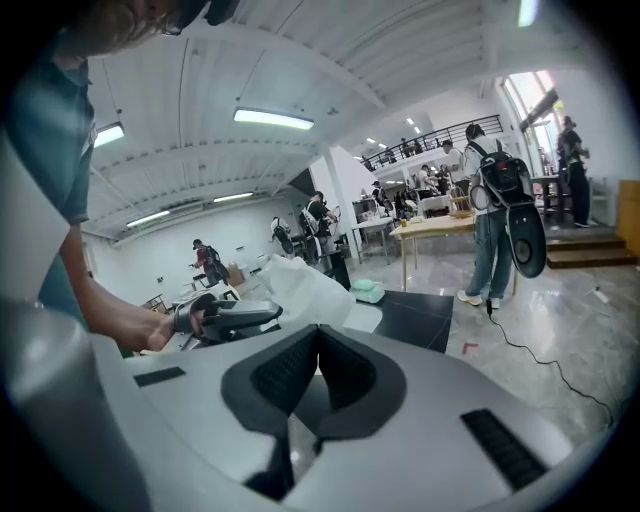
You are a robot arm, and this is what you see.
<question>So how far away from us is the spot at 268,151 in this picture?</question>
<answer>about 254.5 centimeters</answer>
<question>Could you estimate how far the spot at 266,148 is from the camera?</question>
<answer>about 250.3 centimeters</answer>
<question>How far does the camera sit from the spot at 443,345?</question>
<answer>about 24.6 centimeters</answer>
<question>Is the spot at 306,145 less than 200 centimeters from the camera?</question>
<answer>no</answer>
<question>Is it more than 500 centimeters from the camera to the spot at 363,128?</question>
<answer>no</answer>
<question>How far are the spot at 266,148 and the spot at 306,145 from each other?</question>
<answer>about 100.1 centimeters</answer>
